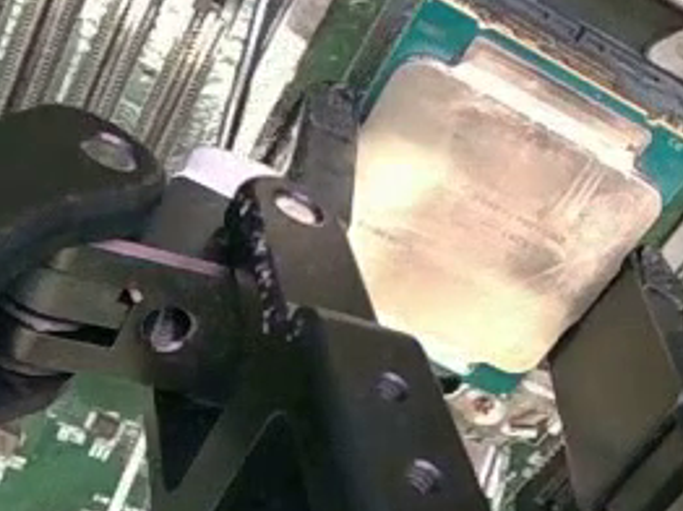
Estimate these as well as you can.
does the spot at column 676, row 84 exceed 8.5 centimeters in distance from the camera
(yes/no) Yes.
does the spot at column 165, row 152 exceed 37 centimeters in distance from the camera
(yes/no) No.
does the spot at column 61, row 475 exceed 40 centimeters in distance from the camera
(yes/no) No.
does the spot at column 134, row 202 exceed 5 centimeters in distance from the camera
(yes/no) Yes.
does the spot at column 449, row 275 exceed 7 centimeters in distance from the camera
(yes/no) Yes.
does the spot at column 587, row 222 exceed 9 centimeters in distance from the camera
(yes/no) Yes.
